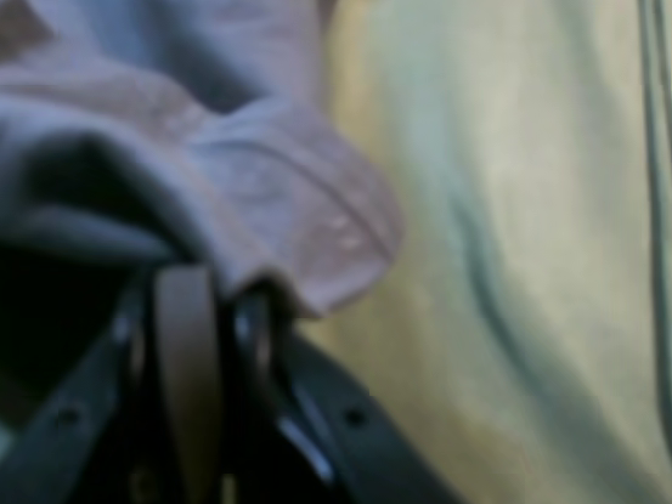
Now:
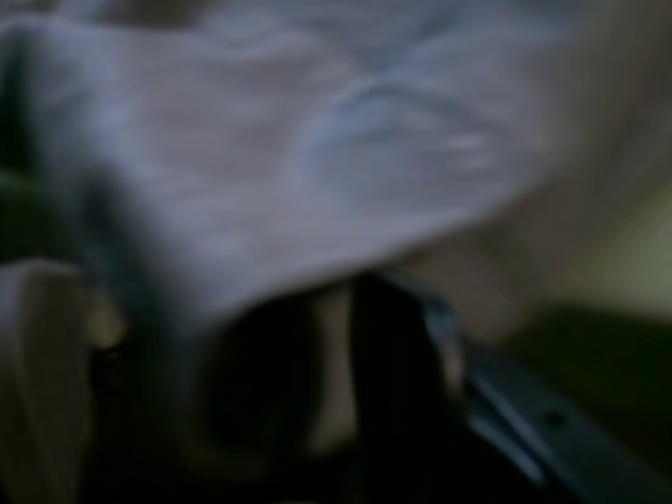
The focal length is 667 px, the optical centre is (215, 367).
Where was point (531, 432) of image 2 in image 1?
on the gripper
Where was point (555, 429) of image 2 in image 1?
on the gripper
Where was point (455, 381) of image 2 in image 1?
on the gripper
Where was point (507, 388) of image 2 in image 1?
on the gripper
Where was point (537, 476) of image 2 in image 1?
on the gripper
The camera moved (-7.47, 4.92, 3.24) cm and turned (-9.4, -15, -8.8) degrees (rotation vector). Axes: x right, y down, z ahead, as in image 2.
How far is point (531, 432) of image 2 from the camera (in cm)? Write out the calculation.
Match in image 1: it moves with the camera, so can't triangulate
Depth by eye ~ 7.4 cm
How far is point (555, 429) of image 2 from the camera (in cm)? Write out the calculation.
Match in image 1: it moves with the camera, so can't triangulate
Depth by eye ~ 7.4 cm
